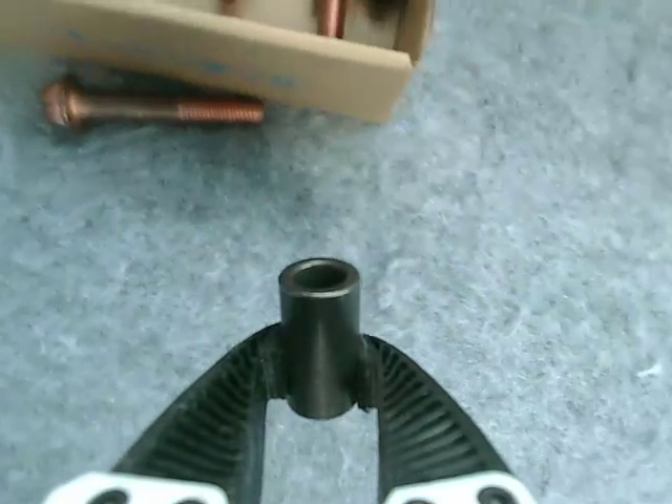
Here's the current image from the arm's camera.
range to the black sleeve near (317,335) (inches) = 4.1
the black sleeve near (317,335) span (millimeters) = 38
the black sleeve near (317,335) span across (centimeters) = 1.9
